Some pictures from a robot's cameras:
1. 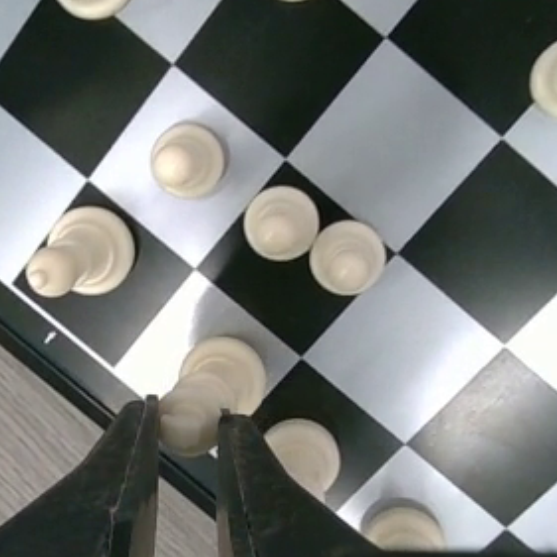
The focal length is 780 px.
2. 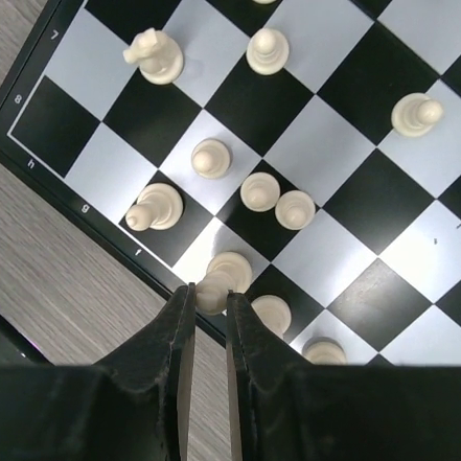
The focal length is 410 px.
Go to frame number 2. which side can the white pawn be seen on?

left

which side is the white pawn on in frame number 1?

left

